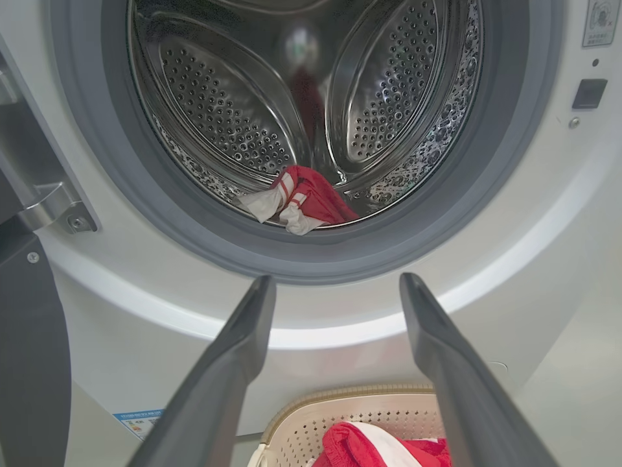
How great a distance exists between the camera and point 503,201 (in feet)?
0.827

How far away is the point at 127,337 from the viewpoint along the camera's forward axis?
0.950 feet

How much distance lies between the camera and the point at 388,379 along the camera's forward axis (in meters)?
0.372

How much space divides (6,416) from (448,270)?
329mm

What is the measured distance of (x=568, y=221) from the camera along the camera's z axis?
249mm

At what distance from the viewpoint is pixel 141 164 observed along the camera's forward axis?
8.53 inches

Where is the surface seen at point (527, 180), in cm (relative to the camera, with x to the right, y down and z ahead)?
(17.5, -4.2, 24.1)

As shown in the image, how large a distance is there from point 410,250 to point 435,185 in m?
0.065

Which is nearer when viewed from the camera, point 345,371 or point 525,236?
point 525,236

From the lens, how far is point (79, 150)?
0.207 metres

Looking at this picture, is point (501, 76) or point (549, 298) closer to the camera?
point (501, 76)

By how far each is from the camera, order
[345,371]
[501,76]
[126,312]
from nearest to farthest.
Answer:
[501,76] → [126,312] → [345,371]

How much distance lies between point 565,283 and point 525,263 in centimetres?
7.0

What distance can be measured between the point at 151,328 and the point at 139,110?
0.180 m

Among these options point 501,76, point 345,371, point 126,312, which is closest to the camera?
point 501,76

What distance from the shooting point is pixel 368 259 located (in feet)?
0.921

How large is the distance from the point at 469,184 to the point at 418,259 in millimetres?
79

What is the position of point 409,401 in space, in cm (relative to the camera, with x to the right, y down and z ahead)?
(11.4, 19.3, 35.6)

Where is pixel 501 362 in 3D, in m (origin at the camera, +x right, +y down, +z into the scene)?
(0.240, 0.163, 0.380)

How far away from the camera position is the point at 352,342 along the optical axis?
12.74 inches

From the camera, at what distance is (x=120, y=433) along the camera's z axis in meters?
0.473

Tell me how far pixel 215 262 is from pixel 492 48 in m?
0.263
